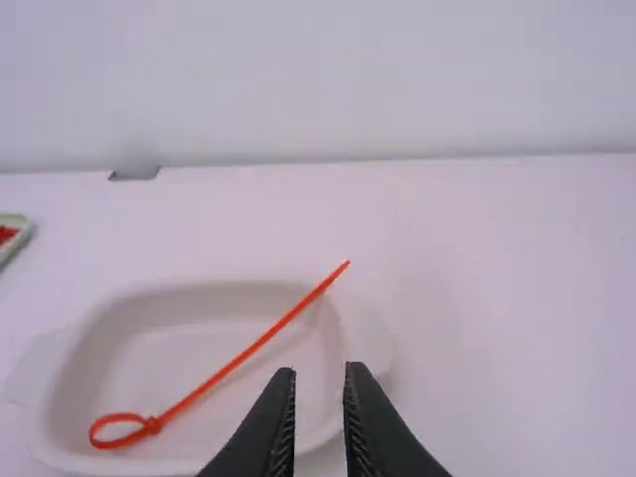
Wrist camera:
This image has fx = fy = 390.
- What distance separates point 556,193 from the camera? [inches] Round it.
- roughly 19 in
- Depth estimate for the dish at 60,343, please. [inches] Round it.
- roughly 10 in
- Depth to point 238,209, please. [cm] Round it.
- roughly 46 cm
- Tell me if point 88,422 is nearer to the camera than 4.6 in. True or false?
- false
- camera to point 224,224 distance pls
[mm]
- roughly 434 mm
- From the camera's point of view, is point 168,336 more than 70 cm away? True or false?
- false
